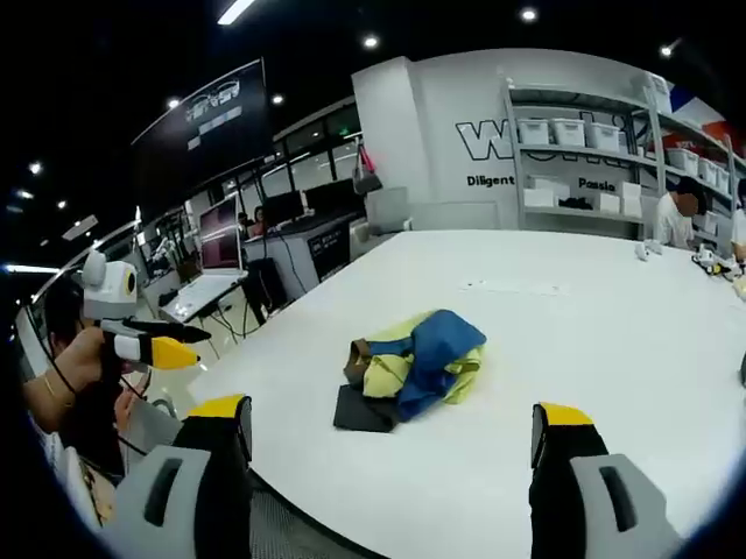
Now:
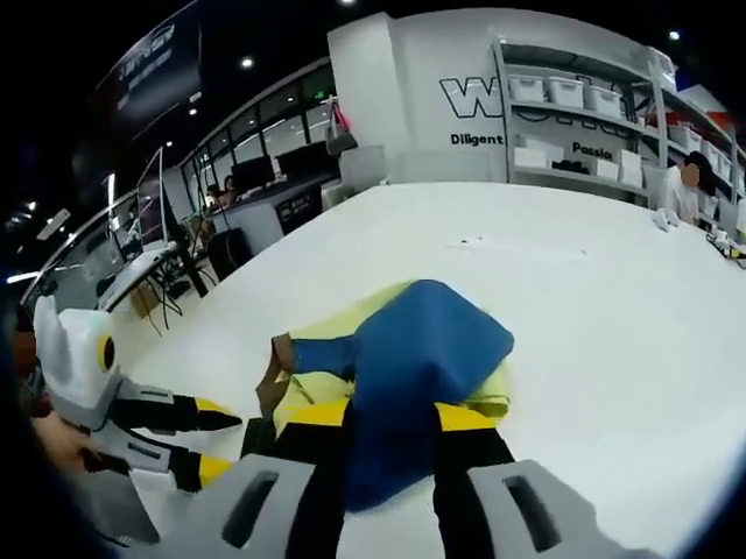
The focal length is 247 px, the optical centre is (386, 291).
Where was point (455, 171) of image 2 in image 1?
[469, 219]
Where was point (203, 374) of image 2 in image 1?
[288, 368]
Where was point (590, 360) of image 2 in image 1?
[544, 355]
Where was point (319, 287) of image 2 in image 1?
[371, 313]
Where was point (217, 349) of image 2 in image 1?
[297, 353]
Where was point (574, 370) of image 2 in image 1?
[532, 360]
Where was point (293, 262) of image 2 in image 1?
[344, 295]
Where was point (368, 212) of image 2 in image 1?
[399, 256]
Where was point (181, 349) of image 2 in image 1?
[258, 353]
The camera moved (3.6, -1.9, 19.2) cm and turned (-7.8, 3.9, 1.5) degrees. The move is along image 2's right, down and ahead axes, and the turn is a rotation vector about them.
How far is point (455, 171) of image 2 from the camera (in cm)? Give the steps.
Same point in image 1: (469, 219)
Lens distortion: too large to triangulate
Depth ~ 96.9 cm
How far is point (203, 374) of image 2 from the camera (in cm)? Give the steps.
Same point in image 1: (288, 368)
Lens distortion: too large to triangulate
Depth ~ 26.5 cm
